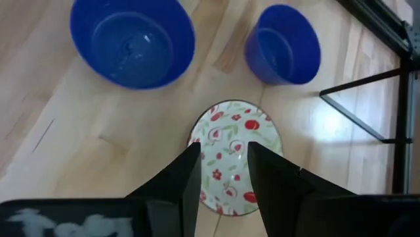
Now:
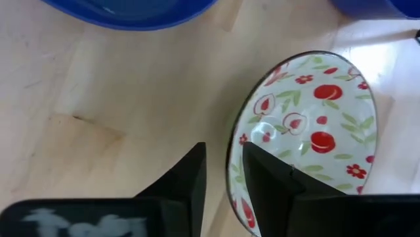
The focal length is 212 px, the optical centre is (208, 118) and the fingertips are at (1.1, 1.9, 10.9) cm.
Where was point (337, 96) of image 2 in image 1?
[257, 127]
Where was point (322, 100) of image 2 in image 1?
[251, 130]
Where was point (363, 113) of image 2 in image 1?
[272, 136]
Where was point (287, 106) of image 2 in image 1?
[231, 136]
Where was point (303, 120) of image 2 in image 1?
[242, 145]
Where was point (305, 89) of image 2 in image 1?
[239, 124]
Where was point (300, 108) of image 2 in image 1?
[239, 137]
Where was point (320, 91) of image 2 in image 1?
[248, 125]
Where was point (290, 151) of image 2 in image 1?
[236, 166]
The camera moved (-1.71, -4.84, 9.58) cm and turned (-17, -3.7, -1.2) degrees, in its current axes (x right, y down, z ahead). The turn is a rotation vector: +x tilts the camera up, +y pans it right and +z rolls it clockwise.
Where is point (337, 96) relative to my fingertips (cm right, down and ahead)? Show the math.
Match in image 1: (257, 127)
Lens distortion: small
Corrected for the turn = (257, 127) rotated by (17, 3.7, 1.2) degrees = (274, 64)
Parallax in x = 274 - 337 = -63 px
Pixels from centre = 274 - 208 = 66 px
Depth = (focal length * move right - pixels from centre * move ahead) / parallax = (212 * (-1.71) - 66 * 9.58) / (-63) = (-362.52 - 632.28) / (-63) = -994.8 / (-63) = 15.8 cm
Right of the camera = (x - centre x) * depth / focal length = (337 - 208) * 15.8 / 212 = 9.6 cm
Down from the camera = (y - centre y) * depth / focal length = (96 - 118) * 15.8 / 212 = -1.6 cm
Offset = (right, down, depth) - fingertips = (9.6, -1.6, 15.8) - (1.1, 1.9, 10.9) = (8.5, -3.5, 4.9) cm
Would the fingertips close on that exact spot? no
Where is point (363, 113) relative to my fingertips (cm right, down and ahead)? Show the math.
Match in image 1: (272, 136)
Lens distortion: small
Corrected for the turn = (272, 136) rotated by (17, 3.7, 1.2) degrees = (289, 74)
Parallax in x = 289 - 363 = -74 px
Pixels from centre = 289 - 208 = 81 px
Depth = (focal length * move right - pixels from centre * move ahead) / parallax = (212 * (-1.71) - 81 * 9.58) / (-74) = (-362.52 - 775.98) / (-74) = -1138.5 / (-74) = 15.4 cm
Right of the camera = (x - centre x) * depth / focal length = (363 - 208) * 15.4 / 212 = 11.3 cm
Down from the camera = (y - centre y) * depth / focal length = (113 - 118) * 15.4 / 212 = -0.4 cm
Offset = (right, down, depth) - fingertips = (11.3, -0.4, 15.4) - (1.1, 1.9, 10.9) = (10.2, -2.3, 4.5) cm
Would the fingertips close on that exact spot? no
